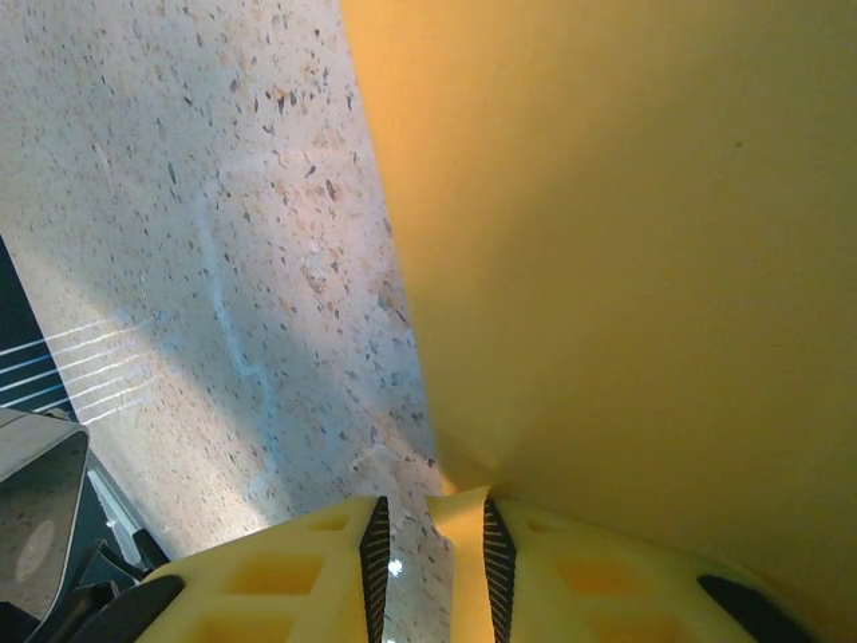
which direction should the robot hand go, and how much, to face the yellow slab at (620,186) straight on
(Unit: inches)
0.8 in to the right and 2.4 in up should do it.
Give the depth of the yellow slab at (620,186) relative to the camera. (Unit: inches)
Roughly 2.3 in from the viewpoint.
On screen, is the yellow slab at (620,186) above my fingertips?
Yes.
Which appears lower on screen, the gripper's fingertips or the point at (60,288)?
The gripper's fingertips are lower in the image.
